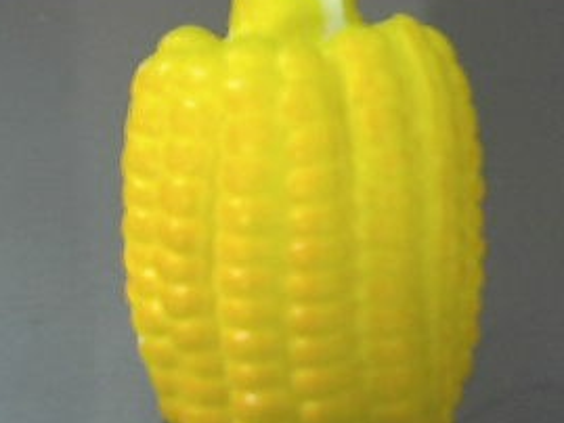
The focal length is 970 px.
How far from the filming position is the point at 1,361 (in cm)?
25.0

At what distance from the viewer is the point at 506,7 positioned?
233mm

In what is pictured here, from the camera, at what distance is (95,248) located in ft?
0.806

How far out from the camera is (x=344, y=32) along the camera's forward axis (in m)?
0.134

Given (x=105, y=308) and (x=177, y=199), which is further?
(x=105, y=308)

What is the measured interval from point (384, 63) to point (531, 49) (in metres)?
0.114

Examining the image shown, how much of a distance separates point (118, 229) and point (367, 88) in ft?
0.419

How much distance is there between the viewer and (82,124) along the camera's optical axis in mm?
242

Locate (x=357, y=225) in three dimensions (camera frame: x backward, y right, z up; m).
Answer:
(-0.131, 0.010, -0.002)

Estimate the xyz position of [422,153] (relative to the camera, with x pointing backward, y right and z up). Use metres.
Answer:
(-0.133, 0.019, 0.008)

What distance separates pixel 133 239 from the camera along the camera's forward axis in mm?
139

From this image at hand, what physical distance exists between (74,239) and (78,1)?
0.060 metres

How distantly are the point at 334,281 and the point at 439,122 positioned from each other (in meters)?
0.026

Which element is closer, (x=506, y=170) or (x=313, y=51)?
(x=313, y=51)

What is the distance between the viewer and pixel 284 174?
12.8cm

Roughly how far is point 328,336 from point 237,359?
12mm

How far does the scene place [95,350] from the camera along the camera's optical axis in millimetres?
249

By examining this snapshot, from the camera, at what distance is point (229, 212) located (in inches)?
5.11

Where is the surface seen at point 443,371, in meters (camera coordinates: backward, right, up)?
(-0.139, 0.022, -0.022)

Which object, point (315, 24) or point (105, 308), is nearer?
point (315, 24)
